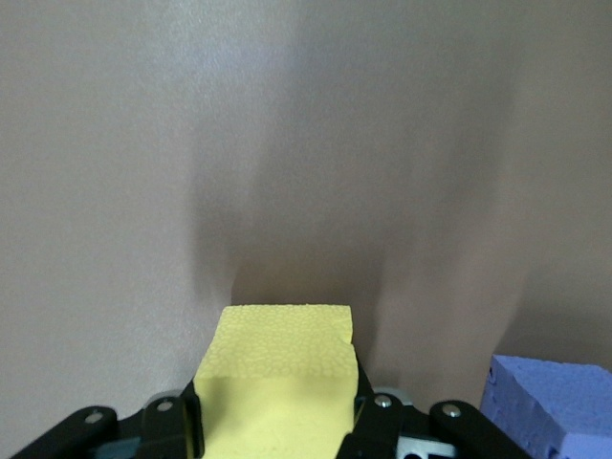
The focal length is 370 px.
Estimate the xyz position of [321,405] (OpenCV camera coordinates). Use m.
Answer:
(0.004, 0.057, 0.119)

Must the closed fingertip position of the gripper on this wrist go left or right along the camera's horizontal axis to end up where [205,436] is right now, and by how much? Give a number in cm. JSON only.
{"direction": "left", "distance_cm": 2.3}

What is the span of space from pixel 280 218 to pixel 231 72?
0.07 meters

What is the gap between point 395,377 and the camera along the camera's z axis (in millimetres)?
198

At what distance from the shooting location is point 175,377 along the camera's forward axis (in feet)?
0.61

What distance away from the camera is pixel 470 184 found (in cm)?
18.4

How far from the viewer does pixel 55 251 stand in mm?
171

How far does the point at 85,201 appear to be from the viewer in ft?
0.55

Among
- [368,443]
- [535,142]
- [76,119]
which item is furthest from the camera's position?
[535,142]

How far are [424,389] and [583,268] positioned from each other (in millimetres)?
108

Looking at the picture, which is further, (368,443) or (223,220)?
(223,220)

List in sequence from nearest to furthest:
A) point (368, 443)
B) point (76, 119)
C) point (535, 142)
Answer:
point (368, 443) → point (76, 119) → point (535, 142)

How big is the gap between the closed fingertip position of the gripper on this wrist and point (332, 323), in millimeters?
32

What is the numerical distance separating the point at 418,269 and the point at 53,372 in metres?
0.19

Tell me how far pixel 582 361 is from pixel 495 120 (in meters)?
0.15

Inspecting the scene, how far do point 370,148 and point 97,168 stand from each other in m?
0.13

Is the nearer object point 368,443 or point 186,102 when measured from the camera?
point 368,443

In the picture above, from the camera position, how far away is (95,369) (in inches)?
7.19

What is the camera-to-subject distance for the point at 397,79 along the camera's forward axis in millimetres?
172

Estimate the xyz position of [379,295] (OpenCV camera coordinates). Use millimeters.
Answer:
(36, 33, 190)

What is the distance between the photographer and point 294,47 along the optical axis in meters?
0.17

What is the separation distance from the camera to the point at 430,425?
109mm

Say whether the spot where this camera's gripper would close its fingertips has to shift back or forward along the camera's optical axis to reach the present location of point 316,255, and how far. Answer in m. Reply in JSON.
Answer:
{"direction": "forward", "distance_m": 0.019}

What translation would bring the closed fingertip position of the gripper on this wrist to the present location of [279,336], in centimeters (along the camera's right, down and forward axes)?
(0.0, -1.9, -2.1)

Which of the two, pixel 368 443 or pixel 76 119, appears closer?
pixel 368 443

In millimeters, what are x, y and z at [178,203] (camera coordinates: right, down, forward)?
(-61, -13, 173)

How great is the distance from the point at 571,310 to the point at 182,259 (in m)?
0.21
